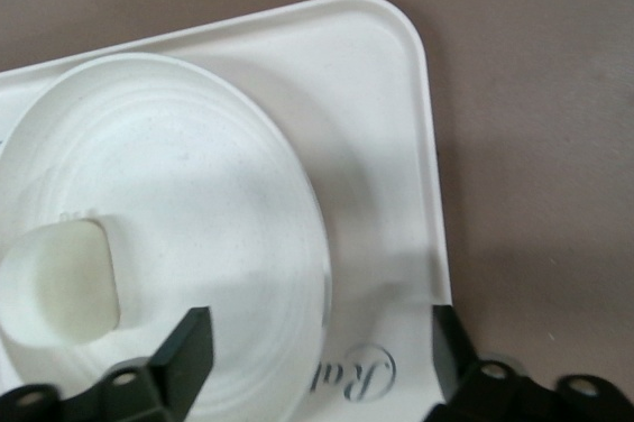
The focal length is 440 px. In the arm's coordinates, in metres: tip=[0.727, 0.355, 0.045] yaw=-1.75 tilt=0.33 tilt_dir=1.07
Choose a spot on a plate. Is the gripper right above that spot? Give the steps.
Plate: at (141, 145)
Spot straight below the gripper: (354, 287)
Offset right in the picture ≈ -0.118 m
Offset up in the picture ≈ 0.069 m
Picture right, in the arm's axes = (cos(yaw), sin(yaw)) = (cos(-1.75), sin(-1.75)) = (-0.178, -0.984)
Picture up, in the arm's axes = (-sin(yaw), cos(yaw)) = (0.984, -0.178)
Move = offset right × picture right + offset up × picture up = -0.118 × (-0.178, -0.984) + 0.069 × (0.984, -0.178) = (0.089, 0.104) m
Goal = tip + move = (0.727, 0.355) + (0.089, 0.104) = (0.816, 0.459) m
Length of the move = √(0.089² + 0.104²) = 0.137 m
Lined up (within 0.02 m)? 0.137 ≥ 0.02, so no
